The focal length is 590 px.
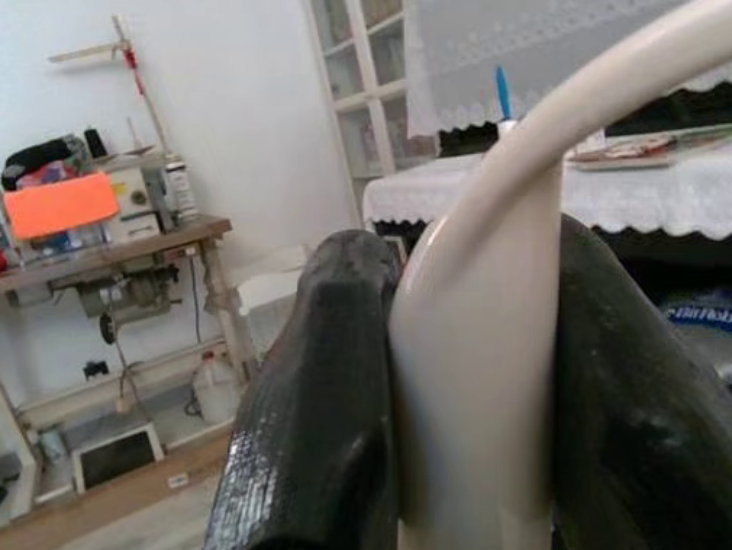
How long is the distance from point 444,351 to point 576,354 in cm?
1.5

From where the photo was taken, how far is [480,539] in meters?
0.071

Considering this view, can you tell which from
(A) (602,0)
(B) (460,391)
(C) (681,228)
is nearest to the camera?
(B) (460,391)

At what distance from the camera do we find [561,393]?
0.220 feet

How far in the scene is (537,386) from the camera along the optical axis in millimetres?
67

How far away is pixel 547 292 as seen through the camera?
64 millimetres

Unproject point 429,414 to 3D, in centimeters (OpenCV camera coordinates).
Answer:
(0.8, 1.6, 6.8)

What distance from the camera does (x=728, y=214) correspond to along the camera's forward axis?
2.660ft

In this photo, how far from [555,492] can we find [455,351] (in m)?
0.024

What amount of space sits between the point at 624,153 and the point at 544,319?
3.303 ft

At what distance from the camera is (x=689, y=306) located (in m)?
0.968

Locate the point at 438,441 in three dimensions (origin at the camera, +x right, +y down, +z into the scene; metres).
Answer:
(0.009, 0.020, 0.069)

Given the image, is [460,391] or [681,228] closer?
[460,391]

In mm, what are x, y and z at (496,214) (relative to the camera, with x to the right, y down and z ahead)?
(14, -6, 60)

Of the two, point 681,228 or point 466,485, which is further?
point 681,228

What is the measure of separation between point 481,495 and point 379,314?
25 millimetres

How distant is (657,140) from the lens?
1001 millimetres

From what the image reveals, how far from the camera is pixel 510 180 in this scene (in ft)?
0.191

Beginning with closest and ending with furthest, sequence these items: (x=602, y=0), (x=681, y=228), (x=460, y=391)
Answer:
1. (x=460, y=391)
2. (x=681, y=228)
3. (x=602, y=0)

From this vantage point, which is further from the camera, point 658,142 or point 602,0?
point 602,0

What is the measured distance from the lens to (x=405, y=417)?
0.229 feet
